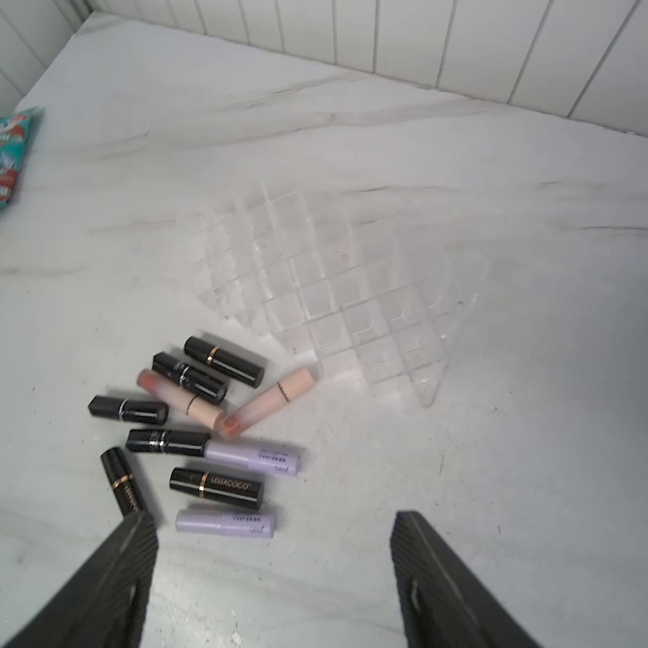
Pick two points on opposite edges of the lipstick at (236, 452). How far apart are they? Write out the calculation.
Real size ≈ 15.7 cm
Edge pixels: (128, 435), (298, 463)
Size in the image = sqrt((298 - 128)^2 + (463 - 435)^2) = 172 px
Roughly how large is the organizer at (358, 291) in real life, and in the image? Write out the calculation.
Real size ≈ 29.7 cm
Edge pixels: (184, 232), (458, 326)
Size in the image = sqrt((458 - 184)^2 + (326 - 232)^2) = 290 px
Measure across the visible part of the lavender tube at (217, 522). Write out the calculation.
Real size ≈ 8.3 cm
Edge pixels: (175, 520), (273, 526)
Size in the image = sqrt((273 - 175)^2 + (526 - 520)^2) = 98 px
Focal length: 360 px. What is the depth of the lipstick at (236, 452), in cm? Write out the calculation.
Depth = focal length * real size / size in the image = 360 * 15.7 / 172 = 32.9 cm
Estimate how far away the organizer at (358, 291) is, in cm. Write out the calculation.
Depth = focal length * real size / size in the image = 360 * 29.7 / 290 = 36.9 cm
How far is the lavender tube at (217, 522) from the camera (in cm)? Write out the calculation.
Depth = focal length * real size / size in the image = 360 * 8.3 / 98 = 30.5 cm
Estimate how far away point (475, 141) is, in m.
0.369
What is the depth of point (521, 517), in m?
0.261
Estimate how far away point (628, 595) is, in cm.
23.6
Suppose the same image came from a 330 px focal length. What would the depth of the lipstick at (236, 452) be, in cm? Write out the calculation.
Depth = focal length * real size / size in the image = 330 * 15.7 / 172 = 30.1 cm
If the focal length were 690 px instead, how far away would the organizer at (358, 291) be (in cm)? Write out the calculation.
Depth = focal length * real size / size in the image = 690 * 29.7 / 290 = 70.7 cm
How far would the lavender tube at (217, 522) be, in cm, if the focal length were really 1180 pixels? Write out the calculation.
Depth = focal length * real size / size in the image = 1180 * 8.3 / 98 = 99.9 cm
